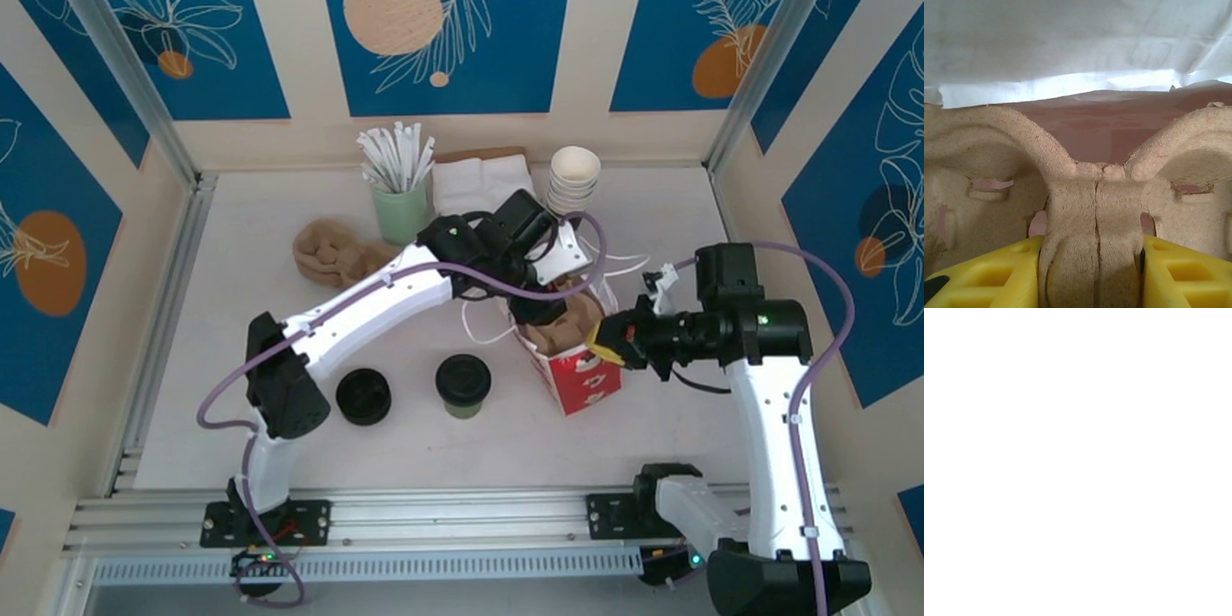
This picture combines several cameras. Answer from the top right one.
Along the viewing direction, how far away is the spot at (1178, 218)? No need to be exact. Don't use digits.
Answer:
Eleven centimetres
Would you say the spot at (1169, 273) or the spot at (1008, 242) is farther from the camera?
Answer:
The spot at (1008, 242)
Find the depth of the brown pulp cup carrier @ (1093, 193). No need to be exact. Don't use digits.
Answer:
Seven centimetres
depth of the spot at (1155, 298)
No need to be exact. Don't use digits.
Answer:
Six centimetres
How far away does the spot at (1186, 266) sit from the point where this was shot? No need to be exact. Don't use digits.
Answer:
Seven centimetres
